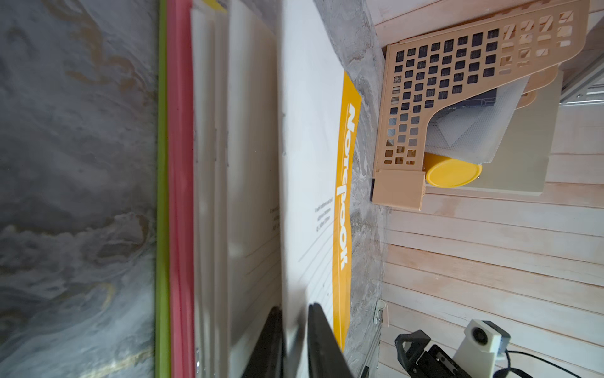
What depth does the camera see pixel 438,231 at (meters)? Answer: 0.701 m
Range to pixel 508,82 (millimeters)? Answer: 343 mm
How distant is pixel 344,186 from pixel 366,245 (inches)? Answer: 12.3 in
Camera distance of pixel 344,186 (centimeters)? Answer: 18.5 cm
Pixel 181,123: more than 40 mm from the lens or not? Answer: Yes
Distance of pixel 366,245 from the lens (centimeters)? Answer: 45.7 cm
